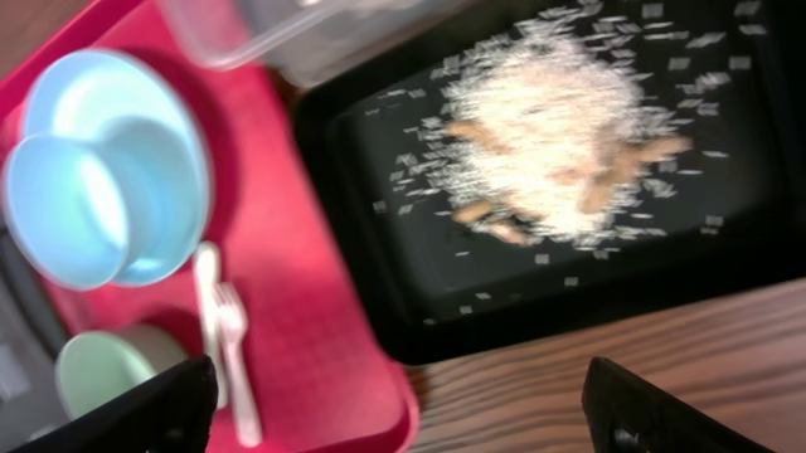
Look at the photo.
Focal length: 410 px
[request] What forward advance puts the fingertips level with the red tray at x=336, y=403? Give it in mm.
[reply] 170 millimeters more.
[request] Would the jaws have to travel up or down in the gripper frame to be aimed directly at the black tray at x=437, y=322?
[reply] Shift down.
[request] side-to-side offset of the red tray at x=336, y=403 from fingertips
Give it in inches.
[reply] Best guess: 2.0 inches left.
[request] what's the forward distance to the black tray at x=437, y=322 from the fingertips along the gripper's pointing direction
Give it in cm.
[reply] 16.7 centimeters forward.
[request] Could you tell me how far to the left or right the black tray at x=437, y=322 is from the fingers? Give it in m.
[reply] I'd say 0.027 meters right.
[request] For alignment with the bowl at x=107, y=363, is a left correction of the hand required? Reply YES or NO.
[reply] YES
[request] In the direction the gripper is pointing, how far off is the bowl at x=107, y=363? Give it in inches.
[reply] Looks like 8.5 inches.
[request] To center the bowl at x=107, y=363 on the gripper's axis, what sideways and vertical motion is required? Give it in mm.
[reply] Move 273 millimeters left and 202 millimeters down.
